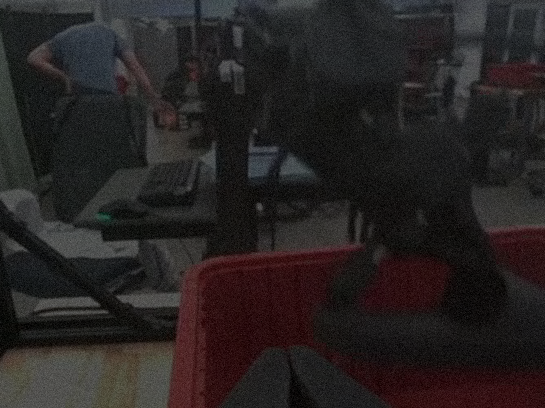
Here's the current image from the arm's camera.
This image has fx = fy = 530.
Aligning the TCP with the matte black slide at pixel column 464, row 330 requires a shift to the right.
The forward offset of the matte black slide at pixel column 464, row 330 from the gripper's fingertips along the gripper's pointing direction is 10.2 inches.
